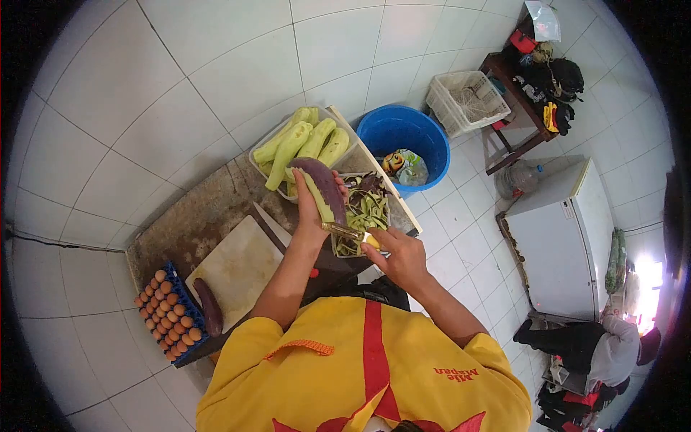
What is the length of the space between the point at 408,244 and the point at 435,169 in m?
0.91

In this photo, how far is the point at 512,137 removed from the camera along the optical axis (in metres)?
1.28

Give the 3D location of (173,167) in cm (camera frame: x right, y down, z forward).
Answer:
(-55.6, -17.3, 54.2)

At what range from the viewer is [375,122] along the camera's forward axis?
3.543ft

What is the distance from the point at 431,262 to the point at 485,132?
48.34 inches

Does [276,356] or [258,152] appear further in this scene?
[258,152]

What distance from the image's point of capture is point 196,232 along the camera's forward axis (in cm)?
61.2

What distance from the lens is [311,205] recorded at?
0.40 m

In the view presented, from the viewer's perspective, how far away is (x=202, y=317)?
0.52 meters

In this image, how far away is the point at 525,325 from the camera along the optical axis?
1.23 m

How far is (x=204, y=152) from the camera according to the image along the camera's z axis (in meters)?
0.65

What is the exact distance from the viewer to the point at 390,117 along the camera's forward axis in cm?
107.8

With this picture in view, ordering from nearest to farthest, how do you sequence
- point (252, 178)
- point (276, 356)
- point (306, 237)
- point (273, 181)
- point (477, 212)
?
point (276, 356) < point (306, 237) < point (273, 181) < point (252, 178) < point (477, 212)

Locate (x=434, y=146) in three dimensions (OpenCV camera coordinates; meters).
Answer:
(0.489, -0.406, 1.095)

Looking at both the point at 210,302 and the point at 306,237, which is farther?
the point at 210,302

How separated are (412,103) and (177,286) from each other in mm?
1447

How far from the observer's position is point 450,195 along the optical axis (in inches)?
58.76

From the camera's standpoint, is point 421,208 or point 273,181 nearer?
point 273,181

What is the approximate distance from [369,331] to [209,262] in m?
0.54

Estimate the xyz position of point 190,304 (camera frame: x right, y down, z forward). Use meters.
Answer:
(-0.483, 0.263, 0.529)

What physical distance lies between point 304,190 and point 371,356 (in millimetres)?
299

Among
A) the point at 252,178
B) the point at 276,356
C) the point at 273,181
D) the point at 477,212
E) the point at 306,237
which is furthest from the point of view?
the point at 477,212

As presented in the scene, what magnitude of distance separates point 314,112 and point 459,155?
4.536ft
